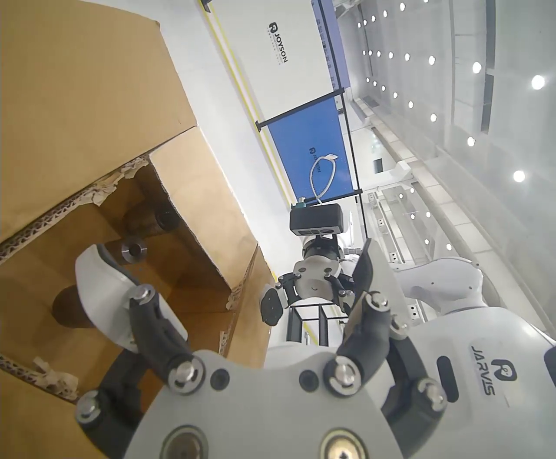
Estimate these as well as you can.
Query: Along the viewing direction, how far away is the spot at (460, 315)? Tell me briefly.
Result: The depth at the spot at (460, 315) is 0.36m.
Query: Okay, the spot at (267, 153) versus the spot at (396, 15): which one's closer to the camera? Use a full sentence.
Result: Comparing how far the spot at (267, 153) and the spot at (396, 15) are from the camera, the nearer is the spot at (267, 153).
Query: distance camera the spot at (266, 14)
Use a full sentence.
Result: The distance from the camera to the spot at (266, 14) is 1.89m.
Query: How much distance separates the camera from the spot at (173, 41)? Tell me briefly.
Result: The spot at (173, 41) is at a depth of 1.50m.
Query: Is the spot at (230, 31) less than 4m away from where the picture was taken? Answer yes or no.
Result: yes
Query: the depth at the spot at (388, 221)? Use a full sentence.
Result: The picture puts the spot at (388, 221) at a depth of 5.72m.
